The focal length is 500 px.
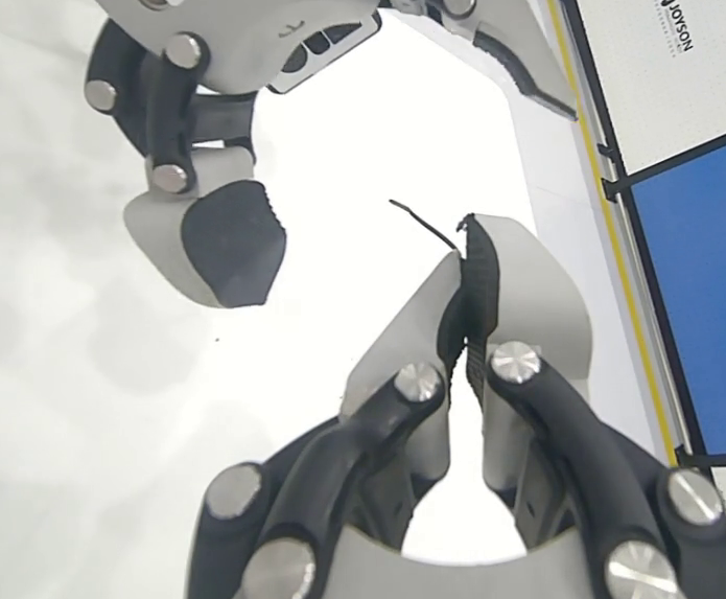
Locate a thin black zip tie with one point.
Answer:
[427,227]

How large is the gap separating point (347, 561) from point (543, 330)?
0.183ft

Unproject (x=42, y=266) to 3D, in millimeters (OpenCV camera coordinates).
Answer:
(-144, -18, 258)

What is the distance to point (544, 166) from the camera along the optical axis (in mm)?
1834

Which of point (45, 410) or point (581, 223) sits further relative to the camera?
point (581, 223)

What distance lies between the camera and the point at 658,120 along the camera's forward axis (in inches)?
78.57

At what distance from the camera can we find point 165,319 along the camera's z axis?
28.4 cm

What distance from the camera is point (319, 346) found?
1.094 ft

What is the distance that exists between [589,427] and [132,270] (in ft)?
0.857

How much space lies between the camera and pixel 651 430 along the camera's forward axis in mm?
1838

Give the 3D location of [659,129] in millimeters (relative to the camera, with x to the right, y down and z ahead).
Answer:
(1469, -844, 1997)

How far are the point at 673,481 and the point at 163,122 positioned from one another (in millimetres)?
143

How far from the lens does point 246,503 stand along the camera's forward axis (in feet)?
0.252

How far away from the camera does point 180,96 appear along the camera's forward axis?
0.134 meters

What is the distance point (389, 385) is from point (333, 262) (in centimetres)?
26.8

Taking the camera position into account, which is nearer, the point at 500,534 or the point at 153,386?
the point at 153,386

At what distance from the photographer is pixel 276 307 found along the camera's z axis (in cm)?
32.3

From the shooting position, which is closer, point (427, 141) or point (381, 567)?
point (381, 567)
